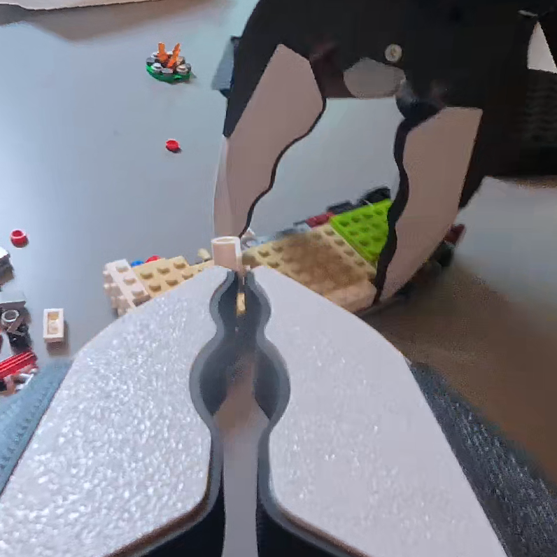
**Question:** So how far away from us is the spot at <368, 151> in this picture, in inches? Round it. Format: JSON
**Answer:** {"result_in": 15}

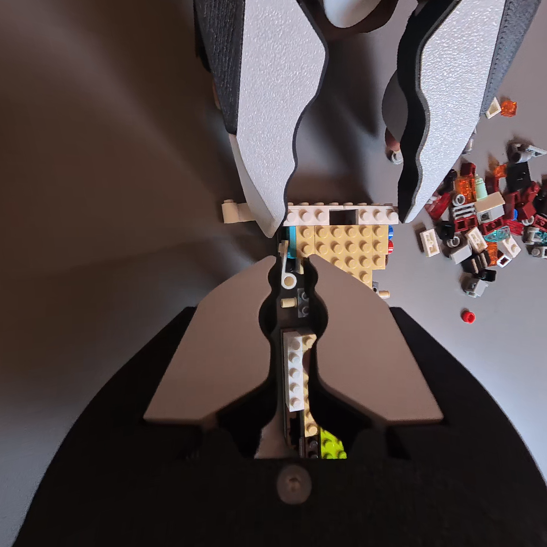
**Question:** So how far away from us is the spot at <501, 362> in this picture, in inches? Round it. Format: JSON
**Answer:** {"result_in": 8}

